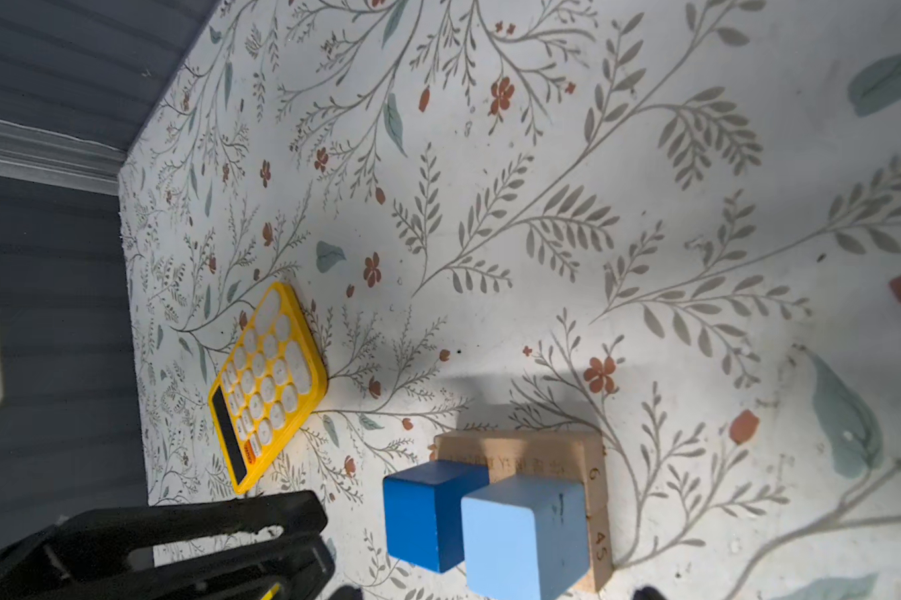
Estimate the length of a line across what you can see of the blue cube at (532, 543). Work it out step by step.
Actual span ≈ 4.0 cm
Edges: (465, 548), (587, 539)
Span in pixels = sqrt((587 - 465)^2 + (548 - 539)^2) = 122 px
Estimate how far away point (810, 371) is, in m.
0.121
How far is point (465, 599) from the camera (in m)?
0.211
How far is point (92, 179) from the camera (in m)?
0.591
